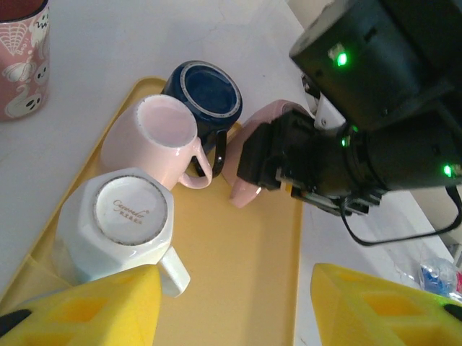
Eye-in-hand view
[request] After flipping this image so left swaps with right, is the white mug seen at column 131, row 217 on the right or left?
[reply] Right
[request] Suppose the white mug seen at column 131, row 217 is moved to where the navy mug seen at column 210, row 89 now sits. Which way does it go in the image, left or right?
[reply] Right
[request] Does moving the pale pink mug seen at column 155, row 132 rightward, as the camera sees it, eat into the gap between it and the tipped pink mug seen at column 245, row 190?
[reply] Yes
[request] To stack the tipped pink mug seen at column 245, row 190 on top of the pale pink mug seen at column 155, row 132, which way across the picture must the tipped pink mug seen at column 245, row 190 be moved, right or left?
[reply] Left
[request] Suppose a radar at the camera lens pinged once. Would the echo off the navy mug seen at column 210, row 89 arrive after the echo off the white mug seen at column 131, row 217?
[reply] Yes
